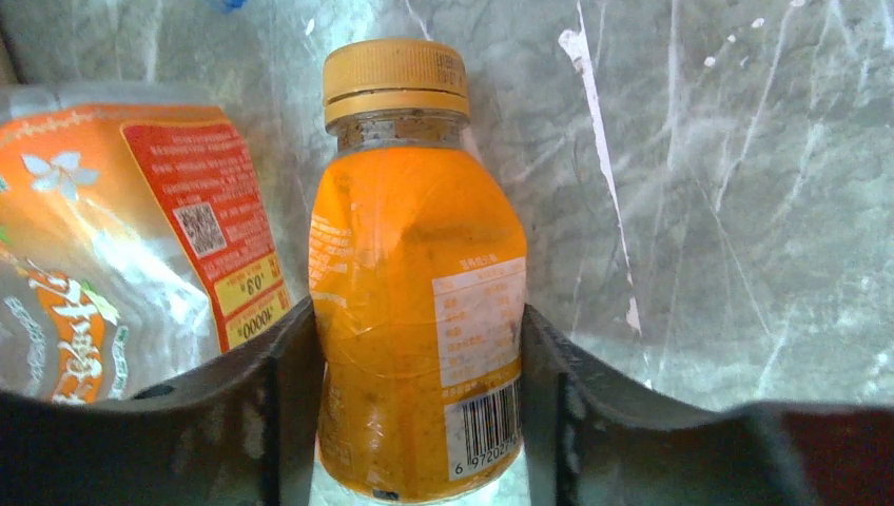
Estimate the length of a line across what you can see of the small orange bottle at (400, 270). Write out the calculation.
True span ≈ 5.5 cm
Edges: (309, 270), (524, 270)
Apparent span = 524 - 309 = 215 px
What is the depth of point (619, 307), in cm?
14.4
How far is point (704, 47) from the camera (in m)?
0.12
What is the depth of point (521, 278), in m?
0.12
